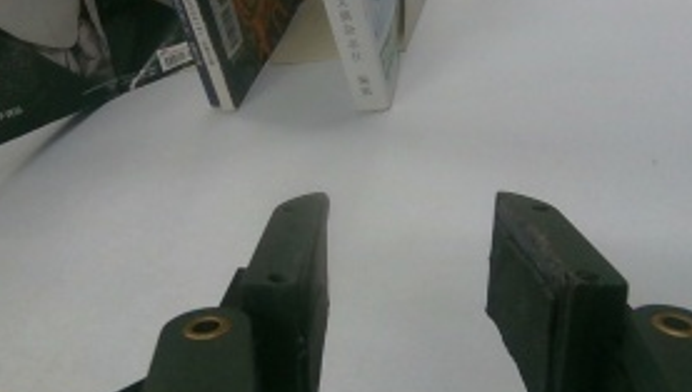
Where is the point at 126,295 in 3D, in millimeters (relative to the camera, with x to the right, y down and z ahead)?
(-85, 39, 213)

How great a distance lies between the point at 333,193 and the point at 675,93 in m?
0.138

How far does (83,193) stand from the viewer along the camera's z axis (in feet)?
0.903

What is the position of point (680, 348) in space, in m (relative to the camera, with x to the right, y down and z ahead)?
(0.039, 0.018, 0.062)

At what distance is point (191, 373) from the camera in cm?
6.1

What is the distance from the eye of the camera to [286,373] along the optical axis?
0.246 ft

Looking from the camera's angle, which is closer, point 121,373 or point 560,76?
point 121,373

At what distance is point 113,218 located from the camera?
0.826ft

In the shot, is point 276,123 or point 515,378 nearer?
point 515,378

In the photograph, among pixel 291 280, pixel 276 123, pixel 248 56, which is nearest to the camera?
pixel 291 280

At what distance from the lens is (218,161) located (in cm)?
26.2

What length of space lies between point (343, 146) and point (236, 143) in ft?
0.195

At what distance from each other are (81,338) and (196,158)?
3.93 inches

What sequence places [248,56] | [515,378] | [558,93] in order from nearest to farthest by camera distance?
[515,378] → [558,93] → [248,56]

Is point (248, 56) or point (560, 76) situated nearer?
point (560, 76)

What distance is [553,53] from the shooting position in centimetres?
24.5

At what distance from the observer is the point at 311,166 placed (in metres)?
0.238

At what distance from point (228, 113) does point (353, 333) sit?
0.162m

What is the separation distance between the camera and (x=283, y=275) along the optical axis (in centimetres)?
7.5

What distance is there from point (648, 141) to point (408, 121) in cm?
9.6

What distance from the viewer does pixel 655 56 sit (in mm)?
223

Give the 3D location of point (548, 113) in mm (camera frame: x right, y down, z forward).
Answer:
(82, -33, 217)
